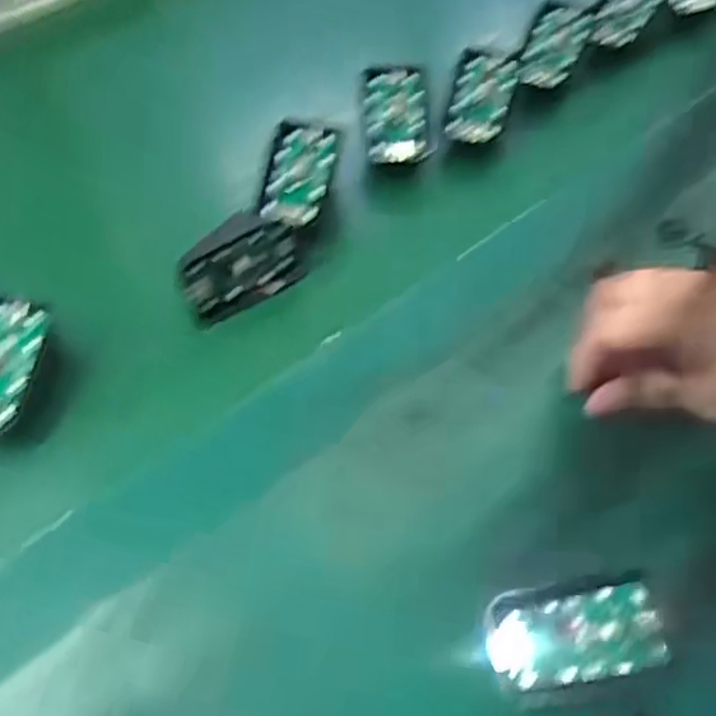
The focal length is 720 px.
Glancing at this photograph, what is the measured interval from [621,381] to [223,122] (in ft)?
1.944

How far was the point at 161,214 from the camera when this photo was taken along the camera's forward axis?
33.98 inches

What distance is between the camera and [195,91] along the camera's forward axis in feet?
2.515

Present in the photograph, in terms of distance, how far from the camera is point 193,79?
75.4 centimetres

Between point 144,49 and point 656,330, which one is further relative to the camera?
point 144,49

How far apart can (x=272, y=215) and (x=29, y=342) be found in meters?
0.156

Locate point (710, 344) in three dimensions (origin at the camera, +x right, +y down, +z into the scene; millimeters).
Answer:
(158, -6, 331)

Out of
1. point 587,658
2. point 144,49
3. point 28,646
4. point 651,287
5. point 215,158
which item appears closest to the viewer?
point 587,658

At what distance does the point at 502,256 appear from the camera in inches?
18.51

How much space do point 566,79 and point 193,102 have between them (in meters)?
0.411

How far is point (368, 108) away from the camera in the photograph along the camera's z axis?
477mm

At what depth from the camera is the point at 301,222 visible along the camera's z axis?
428mm

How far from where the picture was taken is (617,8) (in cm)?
56.0

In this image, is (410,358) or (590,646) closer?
(590,646)

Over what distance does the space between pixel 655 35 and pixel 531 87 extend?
13.0cm

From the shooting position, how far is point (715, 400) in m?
0.330

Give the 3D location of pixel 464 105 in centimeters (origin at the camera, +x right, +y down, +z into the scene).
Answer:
(6.9, -16.5, 48.6)

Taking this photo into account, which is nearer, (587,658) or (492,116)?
(587,658)

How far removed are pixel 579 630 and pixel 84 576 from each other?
8.87 inches

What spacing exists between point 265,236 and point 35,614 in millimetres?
227

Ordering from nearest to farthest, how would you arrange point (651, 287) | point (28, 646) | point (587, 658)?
point (587, 658) → point (28, 646) → point (651, 287)

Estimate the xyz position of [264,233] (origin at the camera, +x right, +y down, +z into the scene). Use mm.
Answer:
(-52, -69, 409)

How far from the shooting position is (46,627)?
323 mm
